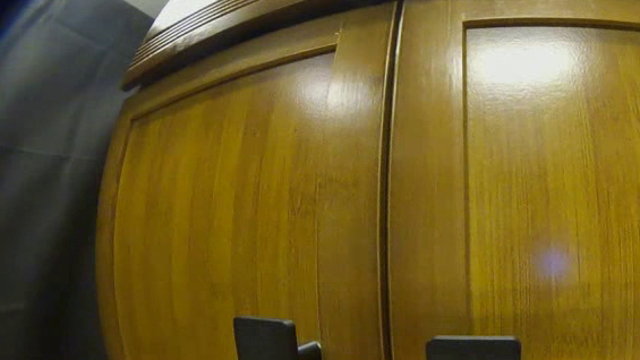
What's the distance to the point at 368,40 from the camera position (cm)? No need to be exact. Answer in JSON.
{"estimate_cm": 20}

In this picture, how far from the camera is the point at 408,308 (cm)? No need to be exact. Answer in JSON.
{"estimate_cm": 14}

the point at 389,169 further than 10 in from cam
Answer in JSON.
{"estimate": false}

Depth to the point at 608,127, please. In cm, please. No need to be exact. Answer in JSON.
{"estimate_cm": 12}

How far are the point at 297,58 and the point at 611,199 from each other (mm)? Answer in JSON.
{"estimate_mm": 195}

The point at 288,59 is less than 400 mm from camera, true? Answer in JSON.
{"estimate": true}

